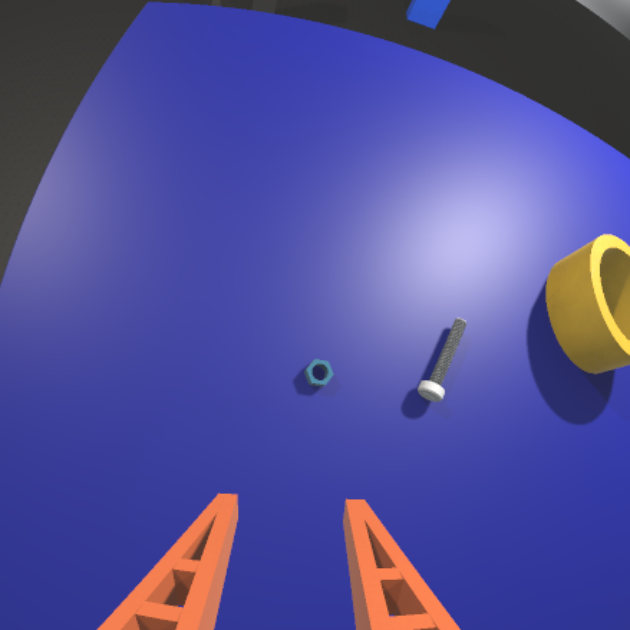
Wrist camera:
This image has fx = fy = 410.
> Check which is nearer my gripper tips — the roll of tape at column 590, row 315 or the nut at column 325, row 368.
The nut.
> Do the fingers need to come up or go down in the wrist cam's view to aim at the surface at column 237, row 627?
Down.
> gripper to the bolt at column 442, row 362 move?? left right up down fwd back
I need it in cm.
Right 8.3 centimetres, up 0.5 centimetres, forward 13.2 centimetres.
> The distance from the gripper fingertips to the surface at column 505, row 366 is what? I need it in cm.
20.4 centimetres.
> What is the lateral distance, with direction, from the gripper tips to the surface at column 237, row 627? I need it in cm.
Left 3.0 centimetres.
